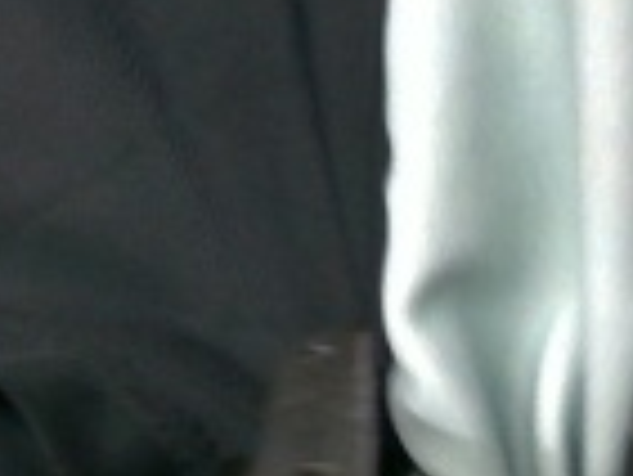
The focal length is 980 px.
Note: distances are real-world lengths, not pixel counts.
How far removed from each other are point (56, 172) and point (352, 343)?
0.079m

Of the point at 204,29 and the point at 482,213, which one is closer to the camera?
the point at 482,213

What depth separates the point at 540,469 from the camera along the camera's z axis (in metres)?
0.082

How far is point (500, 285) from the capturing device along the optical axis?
0.086 metres

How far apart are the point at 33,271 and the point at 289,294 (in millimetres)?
46

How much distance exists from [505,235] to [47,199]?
9.4 cm

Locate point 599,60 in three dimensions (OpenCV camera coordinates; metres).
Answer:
(0.023, -0.014, 0.079)

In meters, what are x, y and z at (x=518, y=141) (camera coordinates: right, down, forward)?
(0.018, -0.008, 0.085)

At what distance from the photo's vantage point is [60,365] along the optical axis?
0.128 m

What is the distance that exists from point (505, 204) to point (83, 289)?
3.07 inches

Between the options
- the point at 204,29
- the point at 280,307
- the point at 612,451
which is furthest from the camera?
the point at 204,29

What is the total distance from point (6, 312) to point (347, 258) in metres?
0.056

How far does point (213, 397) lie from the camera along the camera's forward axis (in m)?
0.123

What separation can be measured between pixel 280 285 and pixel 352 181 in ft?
0.054

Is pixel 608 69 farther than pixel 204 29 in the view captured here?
No

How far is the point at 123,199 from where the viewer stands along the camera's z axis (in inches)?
5.98

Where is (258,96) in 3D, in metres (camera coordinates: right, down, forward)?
(-0.008, -0.020, 0.147)

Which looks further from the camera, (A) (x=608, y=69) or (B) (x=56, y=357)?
(B) (x=56, y=357)

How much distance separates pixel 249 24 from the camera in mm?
153

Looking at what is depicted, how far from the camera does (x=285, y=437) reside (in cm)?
8.3

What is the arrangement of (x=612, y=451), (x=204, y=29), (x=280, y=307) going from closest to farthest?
1. (x=612, y=451)
2. (x=280, y=307)
3. (x=204, y=29)

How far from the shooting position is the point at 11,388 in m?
0.126

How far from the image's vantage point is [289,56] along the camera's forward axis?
14.7 centimetres
